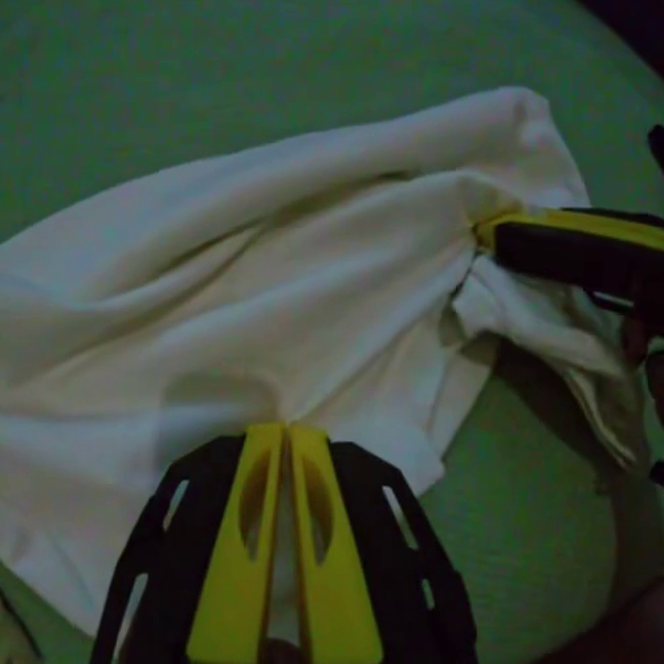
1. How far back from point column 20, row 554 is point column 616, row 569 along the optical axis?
155 mm
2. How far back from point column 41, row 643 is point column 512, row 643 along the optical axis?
109 mm
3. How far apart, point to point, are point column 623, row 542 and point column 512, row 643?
216 mm
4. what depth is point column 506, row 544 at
336 mm
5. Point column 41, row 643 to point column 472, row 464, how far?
490 mm
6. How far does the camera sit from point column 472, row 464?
345 mm
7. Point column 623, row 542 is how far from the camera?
373 mm
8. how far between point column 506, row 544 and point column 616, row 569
231 mm
